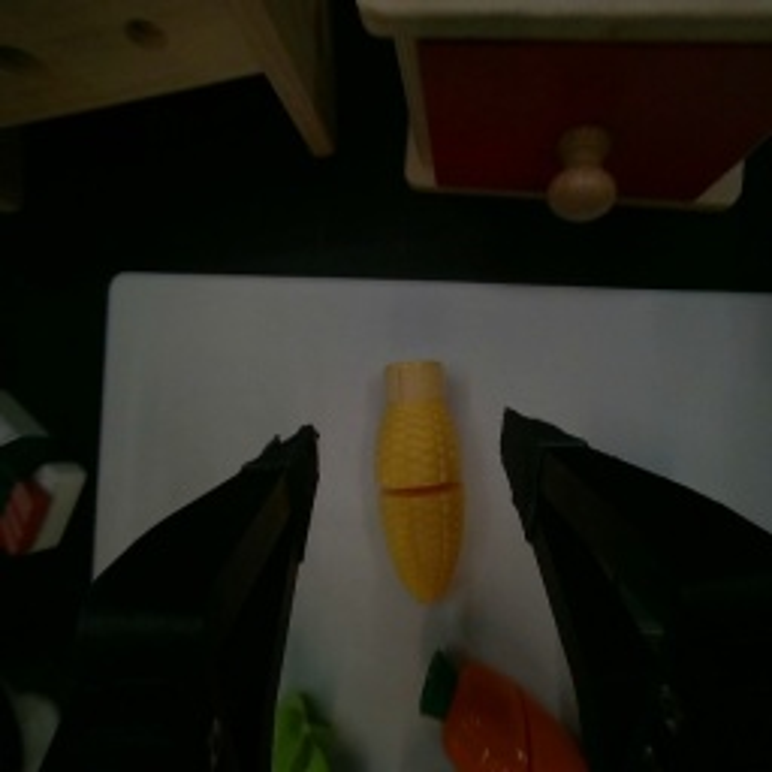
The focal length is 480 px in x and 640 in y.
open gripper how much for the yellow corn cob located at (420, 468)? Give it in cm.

About 3.4 cm, judging by the image.

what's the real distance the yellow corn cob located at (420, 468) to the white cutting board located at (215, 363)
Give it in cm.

~12.7 cm

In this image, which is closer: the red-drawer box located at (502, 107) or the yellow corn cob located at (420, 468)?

That's the red-drawer box.

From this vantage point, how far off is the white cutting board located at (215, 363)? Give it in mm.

256 mm from the camera.

